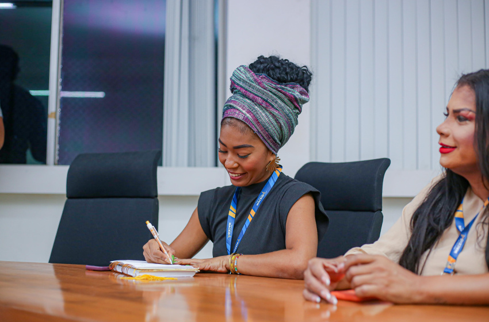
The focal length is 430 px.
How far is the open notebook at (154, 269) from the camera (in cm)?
133.6
